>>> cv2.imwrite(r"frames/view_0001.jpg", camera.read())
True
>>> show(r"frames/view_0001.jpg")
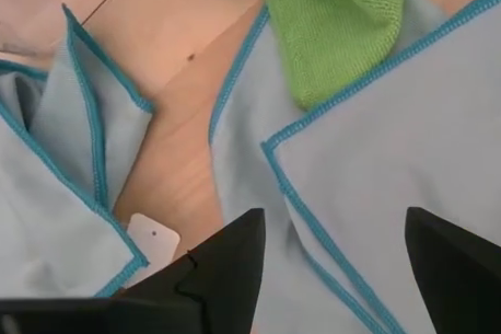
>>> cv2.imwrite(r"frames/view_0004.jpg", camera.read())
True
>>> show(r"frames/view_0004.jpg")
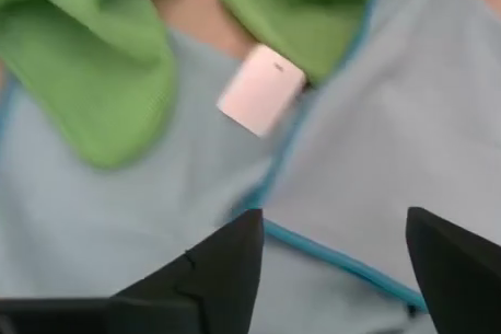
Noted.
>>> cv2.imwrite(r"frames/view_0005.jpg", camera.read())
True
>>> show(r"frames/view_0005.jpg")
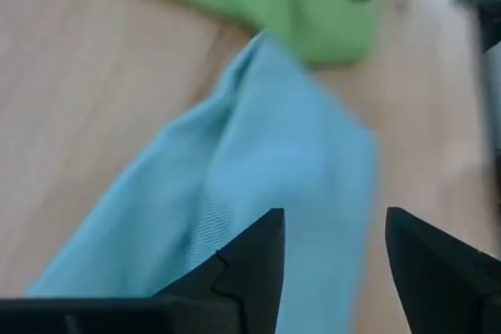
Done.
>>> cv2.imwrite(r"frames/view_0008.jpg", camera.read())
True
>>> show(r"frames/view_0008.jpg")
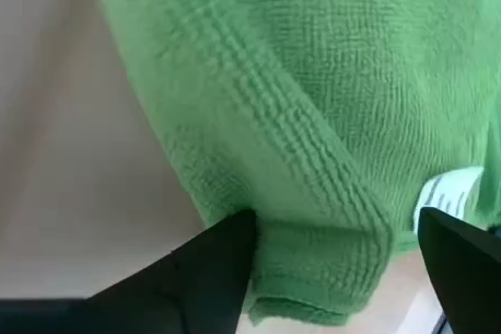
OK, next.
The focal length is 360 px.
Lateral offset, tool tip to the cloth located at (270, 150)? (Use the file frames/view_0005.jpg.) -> left: 3 cm
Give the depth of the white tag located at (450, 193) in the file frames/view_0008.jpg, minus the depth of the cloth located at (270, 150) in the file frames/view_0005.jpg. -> -3 cm
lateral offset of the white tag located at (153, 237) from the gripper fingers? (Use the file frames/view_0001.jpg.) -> left: 11 cm
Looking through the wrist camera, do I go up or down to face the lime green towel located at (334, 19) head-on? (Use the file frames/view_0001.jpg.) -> up
